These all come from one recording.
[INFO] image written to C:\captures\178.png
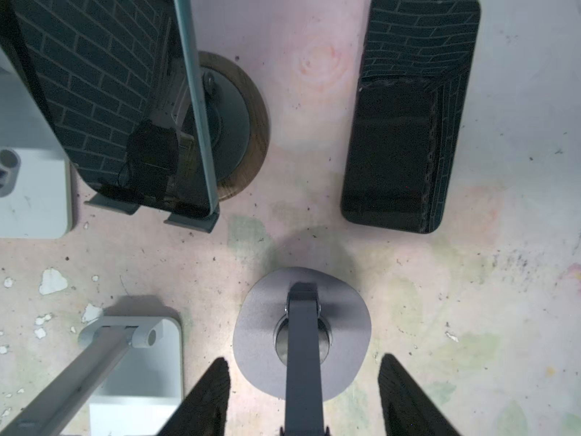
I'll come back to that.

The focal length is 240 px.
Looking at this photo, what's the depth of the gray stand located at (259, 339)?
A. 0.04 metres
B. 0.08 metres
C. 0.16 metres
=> C. 0.16 metres
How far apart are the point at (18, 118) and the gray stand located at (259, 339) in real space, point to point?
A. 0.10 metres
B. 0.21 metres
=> B. 0.21 metres
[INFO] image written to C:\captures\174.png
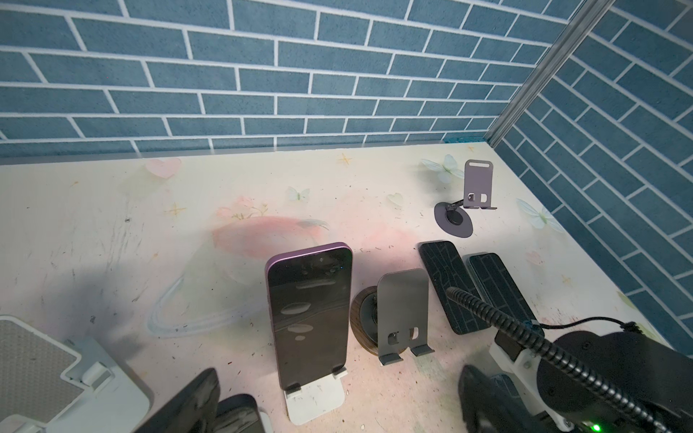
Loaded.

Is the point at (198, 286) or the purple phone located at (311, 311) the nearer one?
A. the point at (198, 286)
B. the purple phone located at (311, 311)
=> B. the purple phone located at (311, 311)
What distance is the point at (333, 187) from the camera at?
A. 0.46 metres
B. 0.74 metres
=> A. 0.46 metres
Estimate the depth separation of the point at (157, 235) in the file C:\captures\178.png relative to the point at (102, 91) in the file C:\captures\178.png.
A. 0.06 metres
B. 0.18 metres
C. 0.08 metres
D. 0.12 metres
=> C. 0.08 metres
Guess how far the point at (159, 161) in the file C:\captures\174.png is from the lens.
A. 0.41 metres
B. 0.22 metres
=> A. 0.41 metres
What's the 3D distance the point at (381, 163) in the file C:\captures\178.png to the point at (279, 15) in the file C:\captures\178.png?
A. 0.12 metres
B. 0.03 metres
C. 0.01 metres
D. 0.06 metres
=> A. 0.12 metres
